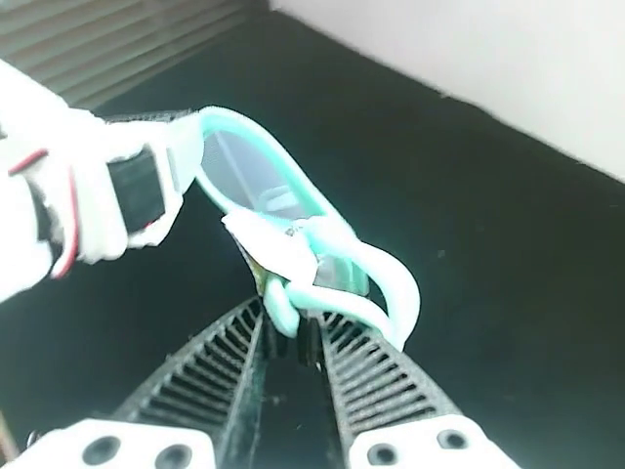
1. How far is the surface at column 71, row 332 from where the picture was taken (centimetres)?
Estimated at 44.9 centimeters.
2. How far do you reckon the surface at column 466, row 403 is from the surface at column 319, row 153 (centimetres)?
That's roughly 33.9 centimeters.
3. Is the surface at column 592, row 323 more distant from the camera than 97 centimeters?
no
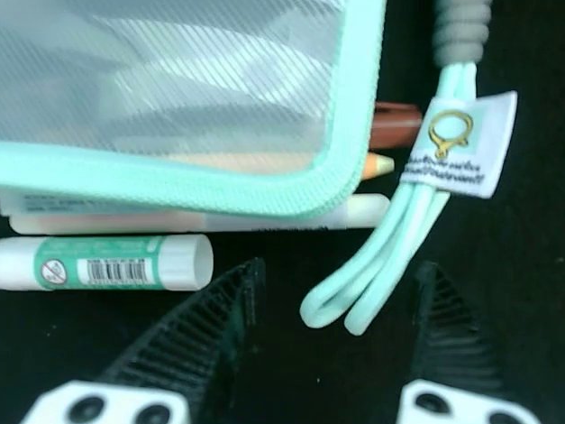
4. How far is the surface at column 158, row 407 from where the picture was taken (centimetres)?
Estimated at 7.3 centimeters.
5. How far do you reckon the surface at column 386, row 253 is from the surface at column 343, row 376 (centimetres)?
That's roughly 5.9 centimeters.
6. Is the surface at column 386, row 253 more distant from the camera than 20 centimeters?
no
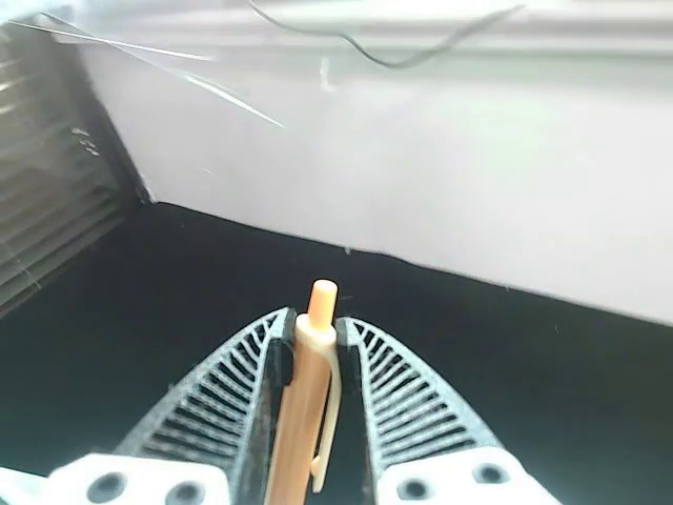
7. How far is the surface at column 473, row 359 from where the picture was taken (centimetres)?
Estimated at 43.8 centimeters.
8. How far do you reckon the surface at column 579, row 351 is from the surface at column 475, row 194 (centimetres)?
That's roughly 16.5 centimeters.
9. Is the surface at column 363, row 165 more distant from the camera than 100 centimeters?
no
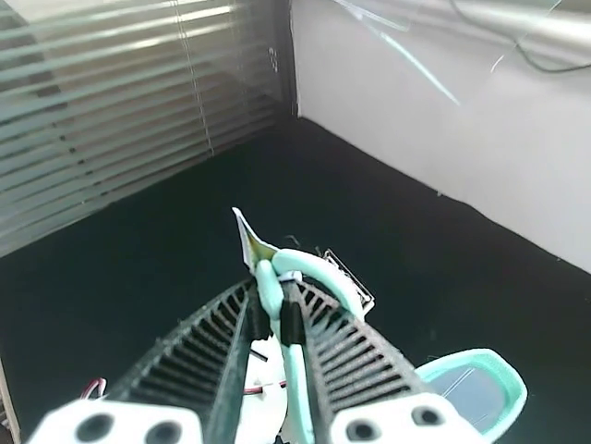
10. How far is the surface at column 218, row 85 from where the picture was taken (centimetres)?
Estimated at 72.9 centimeters.
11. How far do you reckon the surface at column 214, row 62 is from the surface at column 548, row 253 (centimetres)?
That's roughly 57.9 centimeters.
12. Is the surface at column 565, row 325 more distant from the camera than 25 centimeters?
yes
